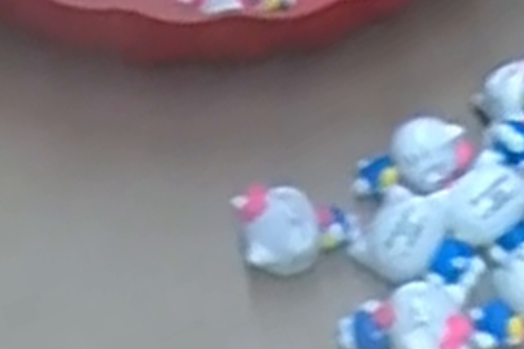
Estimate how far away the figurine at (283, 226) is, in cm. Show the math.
Opposite edges: (239, 228), (350, 228)
True span ≈ 3.2 cm
Span in the image = 350 - 239 = 111 px
Focal length ≈ 1360 px
Distance = focal length * true span / span in the image = 1360 * 3.2 / 111 = 39.2 cm
